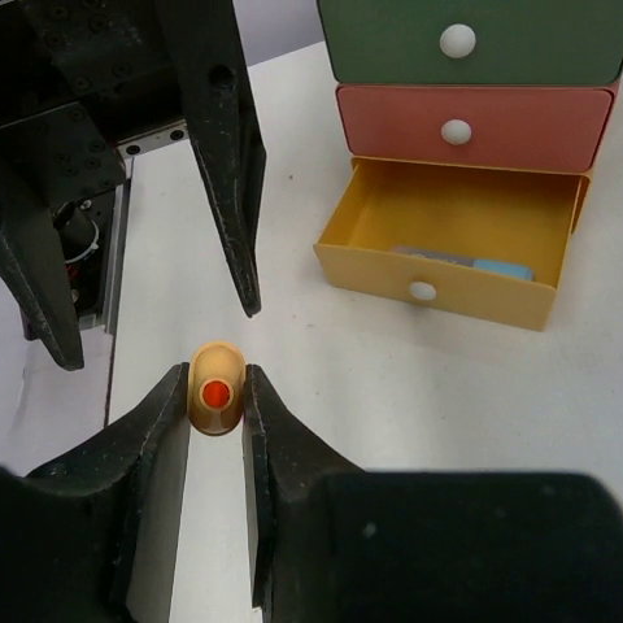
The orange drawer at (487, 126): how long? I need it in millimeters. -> 182 mm.
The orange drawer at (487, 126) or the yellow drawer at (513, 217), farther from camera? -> The yellow drawer.
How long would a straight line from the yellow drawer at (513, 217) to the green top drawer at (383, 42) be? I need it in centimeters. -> 20.3 cm.
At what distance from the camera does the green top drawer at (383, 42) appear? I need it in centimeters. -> 34.6 cm.
